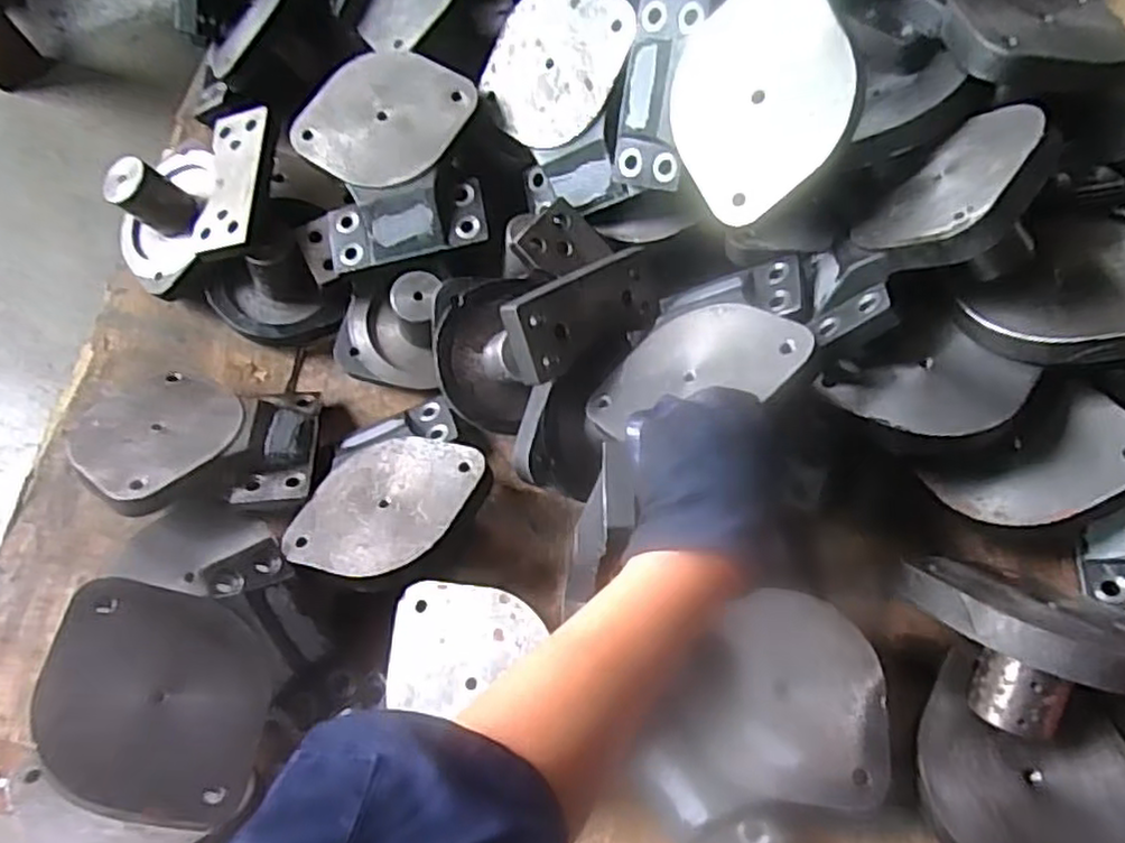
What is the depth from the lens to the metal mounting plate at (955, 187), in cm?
51.2
